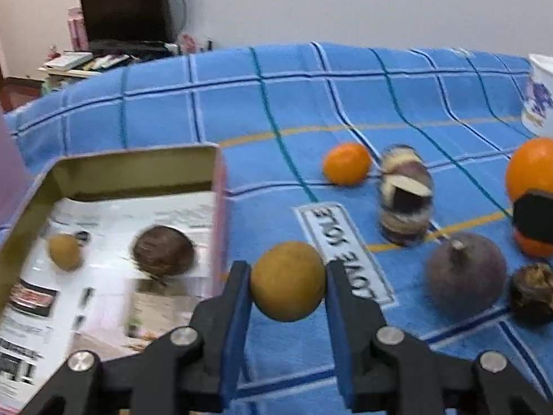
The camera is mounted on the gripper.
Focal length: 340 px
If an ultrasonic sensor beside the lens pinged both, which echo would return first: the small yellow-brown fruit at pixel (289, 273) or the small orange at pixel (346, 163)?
The small yellow-brown fruit
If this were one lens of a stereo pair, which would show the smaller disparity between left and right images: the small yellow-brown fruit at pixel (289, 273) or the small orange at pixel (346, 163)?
The small orange
